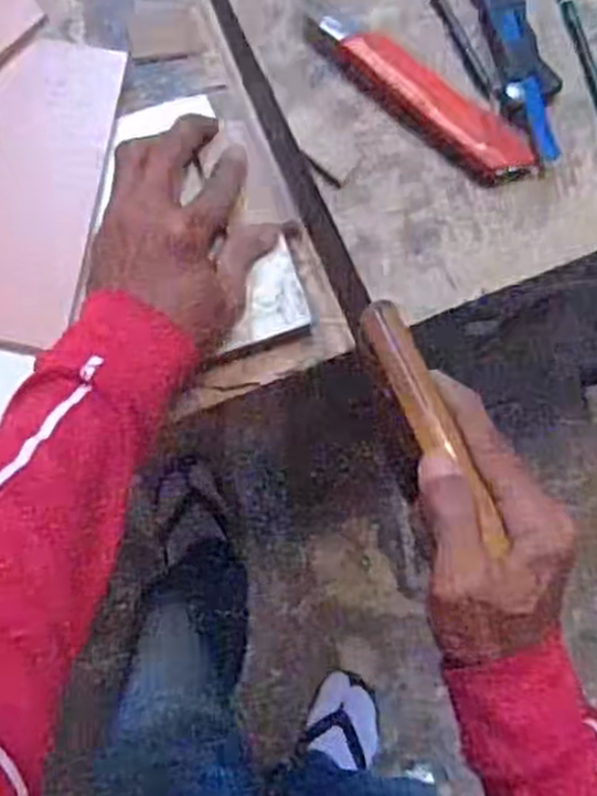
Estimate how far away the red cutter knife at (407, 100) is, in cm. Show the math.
Edge pixels: (312, 14), (523, 177)
Real size across the view ~ 16.3 cm
Apparent size = sqrt((523 - 312)**2 + (177 - 14)**2) = 267 px
Focal length ~ 830 px
Distance = focal length * real size / apparent size = 830 * 16.3 / 267 = 50.7 cm
